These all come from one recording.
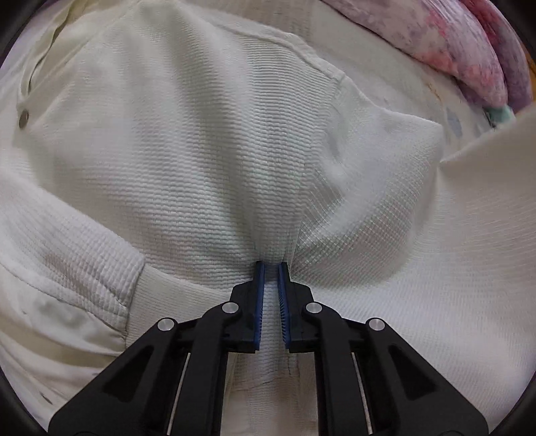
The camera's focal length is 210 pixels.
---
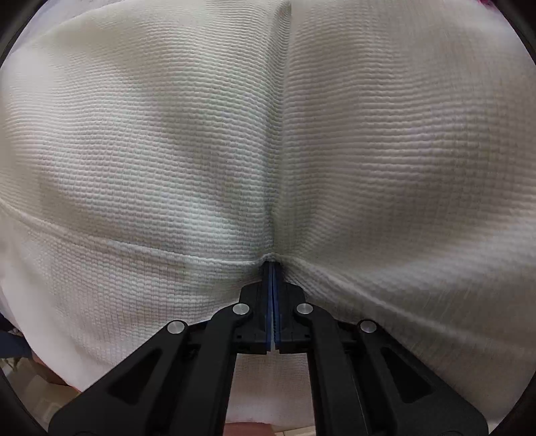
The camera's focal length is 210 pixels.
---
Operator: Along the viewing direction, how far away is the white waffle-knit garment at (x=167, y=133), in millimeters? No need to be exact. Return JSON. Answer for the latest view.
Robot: {"result_mm": 81}
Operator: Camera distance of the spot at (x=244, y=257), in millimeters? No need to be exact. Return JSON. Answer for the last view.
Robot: {"result_mm": 105}
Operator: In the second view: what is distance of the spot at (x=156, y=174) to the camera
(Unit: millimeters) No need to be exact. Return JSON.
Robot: {"result_mm": 80}
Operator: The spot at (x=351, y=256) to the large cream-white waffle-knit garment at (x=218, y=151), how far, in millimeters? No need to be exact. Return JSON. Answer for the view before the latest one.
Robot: {"result_mm": 92}
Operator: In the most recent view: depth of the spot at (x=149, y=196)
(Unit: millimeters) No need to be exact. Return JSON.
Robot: {"result_mm": 79}
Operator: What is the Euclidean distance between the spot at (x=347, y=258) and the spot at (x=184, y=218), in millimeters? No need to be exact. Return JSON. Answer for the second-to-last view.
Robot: {"result_mm": 90}
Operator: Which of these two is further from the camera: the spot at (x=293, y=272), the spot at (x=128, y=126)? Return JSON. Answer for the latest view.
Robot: {"result": "spot at (x=293, y=272)"}
